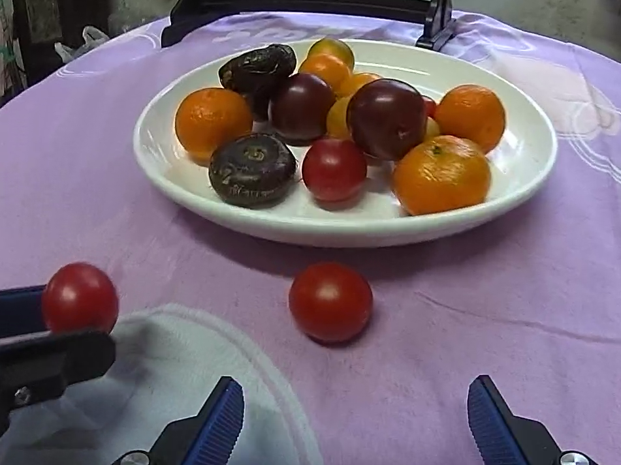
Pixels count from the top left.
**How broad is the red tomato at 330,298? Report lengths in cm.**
approximately 3.1 cm

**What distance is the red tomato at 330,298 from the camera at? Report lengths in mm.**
approximately 142 mm

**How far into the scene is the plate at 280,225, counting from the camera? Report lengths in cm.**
approximately 14.2 cm

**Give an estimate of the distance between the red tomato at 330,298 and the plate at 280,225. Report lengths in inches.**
approximately 1.3 in

